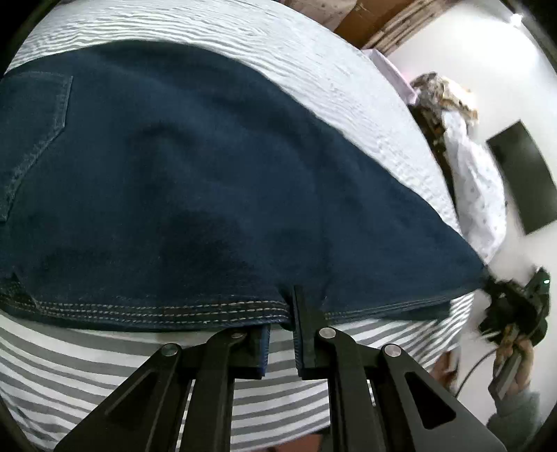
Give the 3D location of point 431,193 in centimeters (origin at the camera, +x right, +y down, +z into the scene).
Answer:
(40.3, -11.4, 46.0)

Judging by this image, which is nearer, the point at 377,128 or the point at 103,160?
the point at 103,160

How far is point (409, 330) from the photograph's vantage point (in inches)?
9.20

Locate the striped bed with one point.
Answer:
(104, 369)

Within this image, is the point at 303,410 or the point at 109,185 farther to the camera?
the point at 303,410

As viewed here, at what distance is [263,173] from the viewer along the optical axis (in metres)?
0.149

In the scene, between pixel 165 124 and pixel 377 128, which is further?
pixel 377 128

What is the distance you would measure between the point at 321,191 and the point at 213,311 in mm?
124

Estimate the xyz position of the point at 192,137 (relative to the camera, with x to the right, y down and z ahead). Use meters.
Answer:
(-0.055, -0.063, 0.119)

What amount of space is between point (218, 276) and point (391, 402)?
94 mm

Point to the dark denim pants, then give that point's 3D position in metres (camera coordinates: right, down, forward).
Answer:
[195,181], at (-0.048, -0.031, 0.114)

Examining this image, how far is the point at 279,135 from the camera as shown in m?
0.165

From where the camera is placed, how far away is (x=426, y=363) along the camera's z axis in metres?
0.245

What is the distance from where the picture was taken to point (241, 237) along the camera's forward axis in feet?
0.389

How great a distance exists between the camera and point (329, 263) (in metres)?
0.154

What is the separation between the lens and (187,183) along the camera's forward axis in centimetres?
11.0

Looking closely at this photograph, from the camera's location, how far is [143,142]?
0.328 feet

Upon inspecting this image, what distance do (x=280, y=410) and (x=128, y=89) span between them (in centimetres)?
25.8

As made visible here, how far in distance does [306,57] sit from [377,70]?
88.1 centimetres
